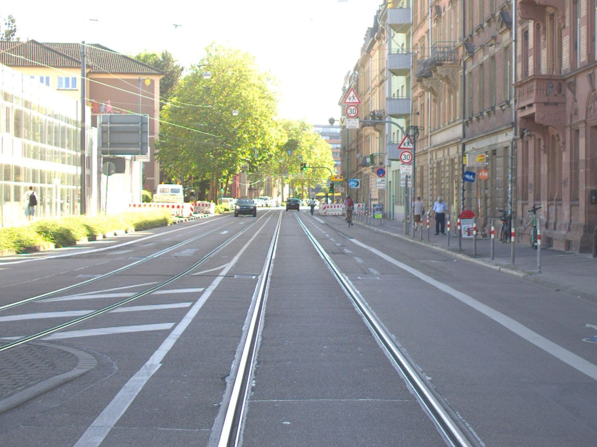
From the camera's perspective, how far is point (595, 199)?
34880 millimetres

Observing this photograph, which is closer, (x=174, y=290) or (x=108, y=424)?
(x=108, y=424)

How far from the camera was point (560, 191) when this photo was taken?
39.7 metres

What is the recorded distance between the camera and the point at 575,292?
848 inches

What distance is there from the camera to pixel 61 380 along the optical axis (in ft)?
34.2

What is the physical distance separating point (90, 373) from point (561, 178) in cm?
3021

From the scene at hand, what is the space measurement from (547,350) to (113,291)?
337 inches

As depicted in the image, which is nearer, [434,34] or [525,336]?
[525,336]

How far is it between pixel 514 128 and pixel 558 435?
3999 cm

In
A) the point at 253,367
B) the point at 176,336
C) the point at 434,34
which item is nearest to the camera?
the point at 253,367

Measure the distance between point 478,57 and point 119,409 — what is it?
162ft

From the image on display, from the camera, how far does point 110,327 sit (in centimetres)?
1491

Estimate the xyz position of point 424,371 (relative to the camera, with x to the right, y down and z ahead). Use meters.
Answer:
(1.08, 1.27, 11.53)

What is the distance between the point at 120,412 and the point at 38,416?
555mm

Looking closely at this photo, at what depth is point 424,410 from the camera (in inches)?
374

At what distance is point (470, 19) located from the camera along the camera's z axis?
60.5m

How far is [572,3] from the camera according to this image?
37.0m

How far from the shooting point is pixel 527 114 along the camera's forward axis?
147ft

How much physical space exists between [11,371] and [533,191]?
34.8 metres

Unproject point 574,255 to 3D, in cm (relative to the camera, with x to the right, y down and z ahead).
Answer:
(673, 78, 3260)

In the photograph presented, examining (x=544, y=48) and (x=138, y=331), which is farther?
(x=544, y=48)

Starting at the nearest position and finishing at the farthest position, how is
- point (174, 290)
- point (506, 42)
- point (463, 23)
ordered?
point (174, 290) → point (506, 42) → point (463, 23)

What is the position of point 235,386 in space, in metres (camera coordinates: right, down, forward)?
(-0.49, 1.28, 10.59)
